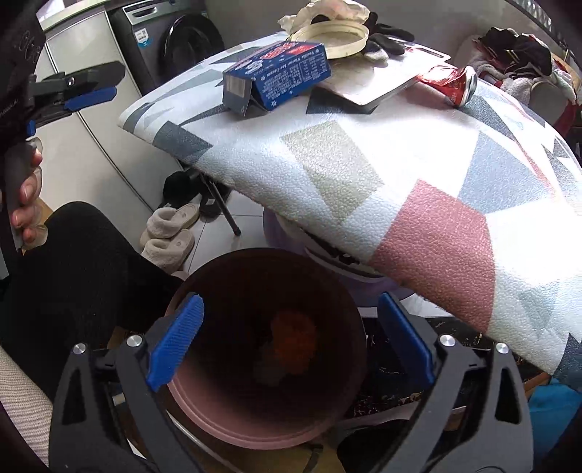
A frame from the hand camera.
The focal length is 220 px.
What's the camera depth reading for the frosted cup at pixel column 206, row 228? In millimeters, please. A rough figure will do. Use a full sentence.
This image doesn't seem to have a frosted cup in it.
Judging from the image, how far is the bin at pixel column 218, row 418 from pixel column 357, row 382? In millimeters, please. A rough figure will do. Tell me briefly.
It comes to 180 millimetres.
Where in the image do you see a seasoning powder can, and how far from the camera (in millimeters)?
I can't see the seasoning powder can here.
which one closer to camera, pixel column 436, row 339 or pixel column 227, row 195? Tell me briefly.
The closer one is pixel column 436, row 339.
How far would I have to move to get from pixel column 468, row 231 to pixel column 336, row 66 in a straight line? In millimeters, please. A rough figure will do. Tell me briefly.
~214 millimetres
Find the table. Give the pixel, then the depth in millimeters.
column 418, row 189, 122 millimetres
